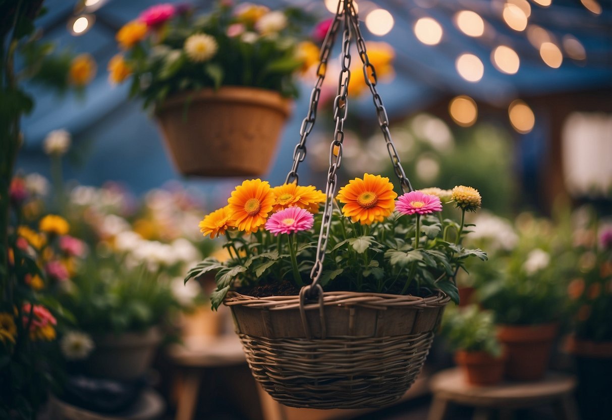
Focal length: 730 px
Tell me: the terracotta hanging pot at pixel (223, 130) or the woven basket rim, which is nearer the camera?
the woven basket rim
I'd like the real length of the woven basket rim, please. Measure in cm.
30 centimeters
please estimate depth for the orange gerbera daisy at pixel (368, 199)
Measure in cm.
103 centimeters
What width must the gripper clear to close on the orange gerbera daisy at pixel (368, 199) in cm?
8 centimeters
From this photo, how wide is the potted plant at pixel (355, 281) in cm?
43 centimeters
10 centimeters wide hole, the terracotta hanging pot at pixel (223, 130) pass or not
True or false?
false
